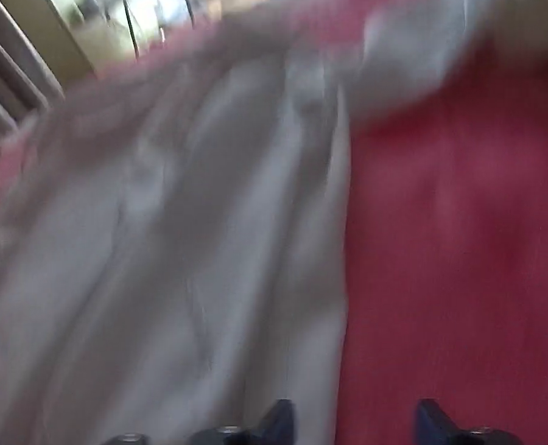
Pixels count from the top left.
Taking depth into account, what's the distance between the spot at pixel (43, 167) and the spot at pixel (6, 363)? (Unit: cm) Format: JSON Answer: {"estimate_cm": 28.7}
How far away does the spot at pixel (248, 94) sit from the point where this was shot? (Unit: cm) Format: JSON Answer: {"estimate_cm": 39.8}
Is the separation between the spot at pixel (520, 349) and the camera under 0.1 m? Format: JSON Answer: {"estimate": false}
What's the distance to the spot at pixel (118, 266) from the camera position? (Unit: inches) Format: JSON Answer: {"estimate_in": 12.2}
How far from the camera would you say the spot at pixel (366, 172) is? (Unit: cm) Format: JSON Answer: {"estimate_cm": 30.4}
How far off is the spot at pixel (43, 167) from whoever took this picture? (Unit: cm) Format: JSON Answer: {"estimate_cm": 53.0}
